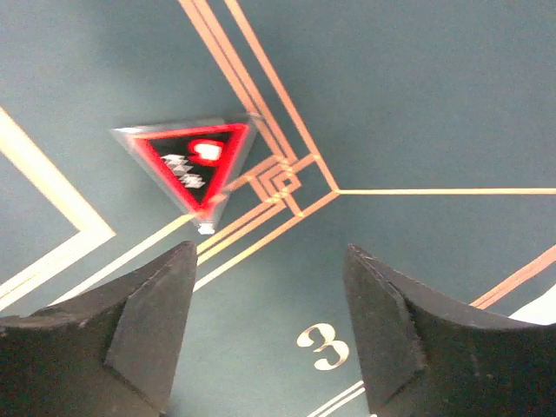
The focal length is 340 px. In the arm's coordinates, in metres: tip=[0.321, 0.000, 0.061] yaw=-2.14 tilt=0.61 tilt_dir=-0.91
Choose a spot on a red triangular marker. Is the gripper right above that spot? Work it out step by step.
Red triangular marker: at (193, 163)
Where the gripper would land: (249, 212)
Offset right in the picture ≈ -0.031 m
Offset up in the picture ≈ 0.031 m
Picture right, in the arm's axes = (cos(yaw), sin(yaw)) = (cos(-2.14), sin(-2.14)) = (-0.539, -0.842)
Picture up, in the arm's axes = (-sin(yaw), cos(yaw)) = (0.842, -0.539)
Move = offset right · picture right + offset up · picture up = -0.031 · (-0.539, -0.842) + 0.031 · (0.842, -0.539) = (0.043, 0.009) m
New position = tip + move = (0.321, 0.000) + (0.043, 0.009) = (0.364, 0.009) m
Length of the move = √(0.043² + 0.009²) = 0.044 m
Lined up (within 0.02 m)? 0.044 ≥ 0.02, so no
